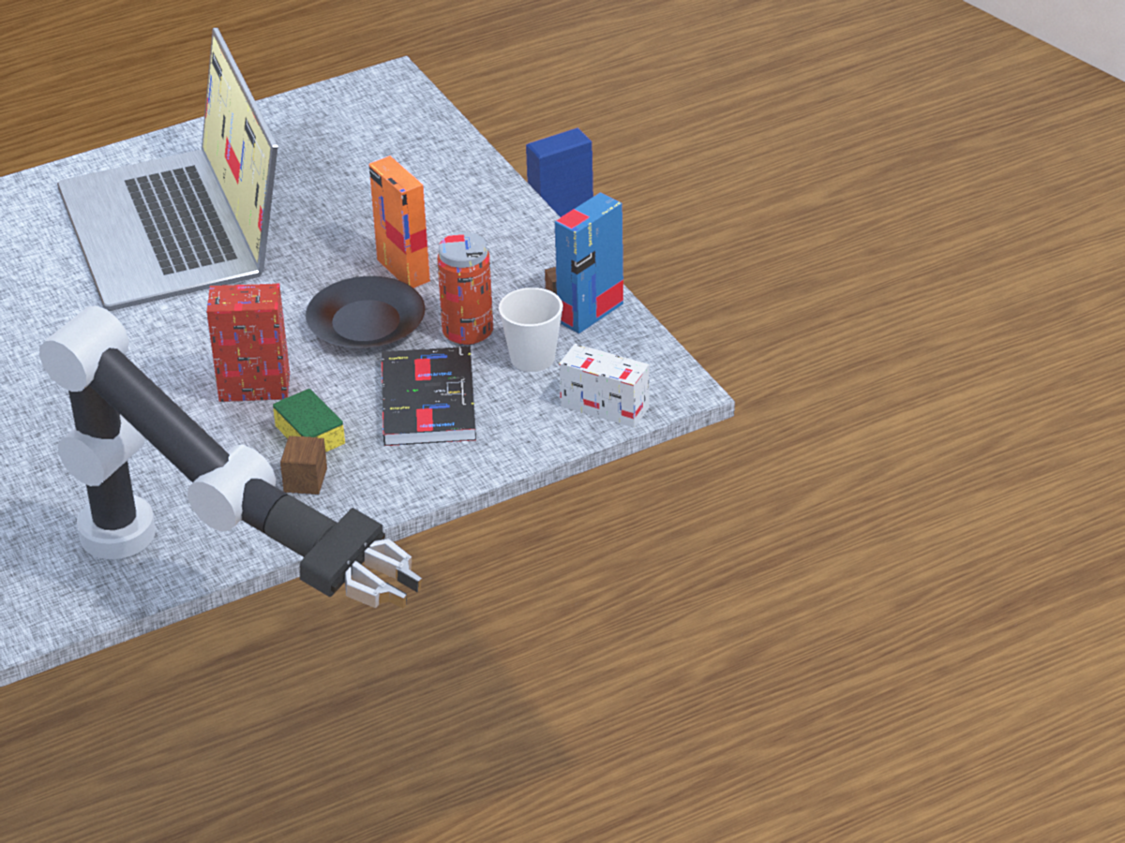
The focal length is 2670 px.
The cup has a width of 0.07 meters.
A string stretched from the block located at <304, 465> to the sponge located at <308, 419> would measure 0.11 meters.
